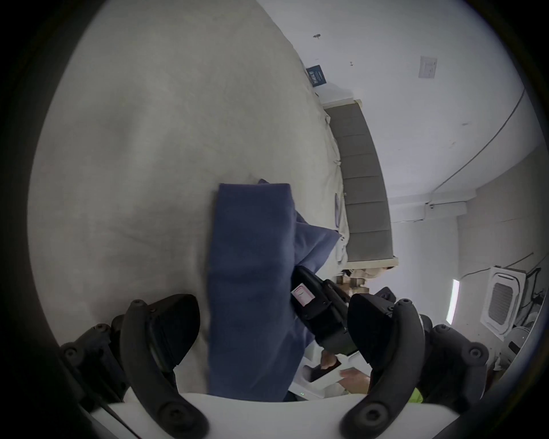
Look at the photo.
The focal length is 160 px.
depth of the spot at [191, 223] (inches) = 4
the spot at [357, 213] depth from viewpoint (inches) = 33
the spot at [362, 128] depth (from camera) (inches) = 34
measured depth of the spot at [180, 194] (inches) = 3
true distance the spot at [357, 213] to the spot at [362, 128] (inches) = 23
